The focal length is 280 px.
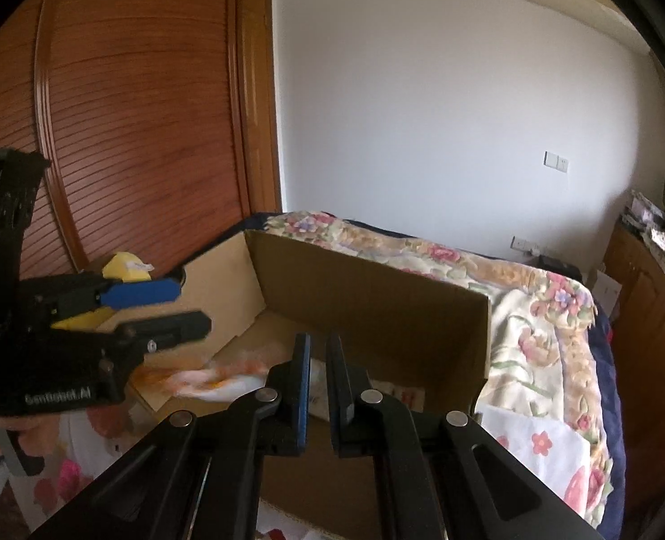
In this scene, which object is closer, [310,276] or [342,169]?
[310,276]

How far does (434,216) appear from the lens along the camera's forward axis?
1.76 m

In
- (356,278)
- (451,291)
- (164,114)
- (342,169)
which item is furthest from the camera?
(342,169)

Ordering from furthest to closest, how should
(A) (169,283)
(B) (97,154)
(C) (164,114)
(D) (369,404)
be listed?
(C) (164,114), (B) (97,154), (A) (169,283), (D) (369,404)

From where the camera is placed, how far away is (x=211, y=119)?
78.8cm

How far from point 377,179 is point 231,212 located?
3.717 feet

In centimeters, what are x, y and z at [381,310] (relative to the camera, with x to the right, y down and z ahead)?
(5.5, 4.6, 30.5)

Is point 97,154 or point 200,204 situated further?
point 200,204

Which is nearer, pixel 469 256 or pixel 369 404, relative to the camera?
pixel 369 404

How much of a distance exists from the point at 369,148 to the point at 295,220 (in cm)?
90.6

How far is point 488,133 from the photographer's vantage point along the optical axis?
4.308 feet

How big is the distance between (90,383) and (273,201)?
2.07m

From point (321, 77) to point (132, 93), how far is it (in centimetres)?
143.4

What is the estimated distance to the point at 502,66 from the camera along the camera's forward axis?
3.393ft

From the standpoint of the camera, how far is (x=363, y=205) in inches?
77.59

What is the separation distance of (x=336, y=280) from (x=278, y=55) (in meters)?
2.06

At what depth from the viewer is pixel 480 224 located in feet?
5.34

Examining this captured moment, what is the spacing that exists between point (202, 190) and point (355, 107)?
1.24m

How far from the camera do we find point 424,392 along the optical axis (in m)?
0.28

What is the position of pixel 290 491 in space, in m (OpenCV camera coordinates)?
(-0.034, 0.200, 0.188)

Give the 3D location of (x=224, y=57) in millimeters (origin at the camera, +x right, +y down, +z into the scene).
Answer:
(-373, -766, 716)

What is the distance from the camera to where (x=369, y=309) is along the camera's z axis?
0.31 m

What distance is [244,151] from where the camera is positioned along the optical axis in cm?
97.0
